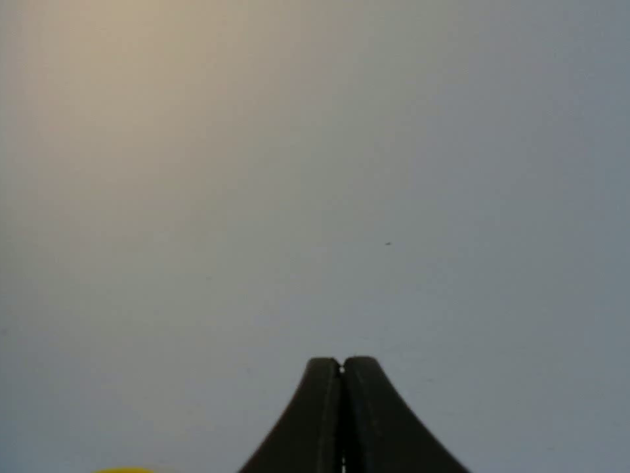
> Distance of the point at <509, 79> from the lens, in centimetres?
36.5cm.
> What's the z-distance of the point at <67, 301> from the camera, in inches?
19.7in.
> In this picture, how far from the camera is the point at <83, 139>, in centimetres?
48.4cm.
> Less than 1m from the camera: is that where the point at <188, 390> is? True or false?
True.
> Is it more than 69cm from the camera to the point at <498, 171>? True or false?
False.
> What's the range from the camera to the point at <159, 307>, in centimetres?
46.7cm.
